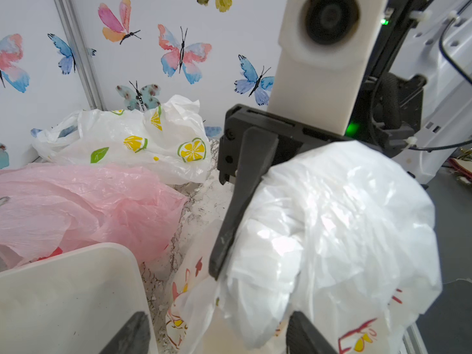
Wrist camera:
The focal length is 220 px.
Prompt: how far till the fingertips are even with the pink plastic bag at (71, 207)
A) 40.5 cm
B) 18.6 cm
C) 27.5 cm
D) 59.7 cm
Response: B)

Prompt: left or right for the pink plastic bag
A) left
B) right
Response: A)

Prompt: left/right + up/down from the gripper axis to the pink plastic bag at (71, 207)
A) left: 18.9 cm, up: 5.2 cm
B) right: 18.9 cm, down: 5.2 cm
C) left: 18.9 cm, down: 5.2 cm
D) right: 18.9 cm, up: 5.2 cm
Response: C)

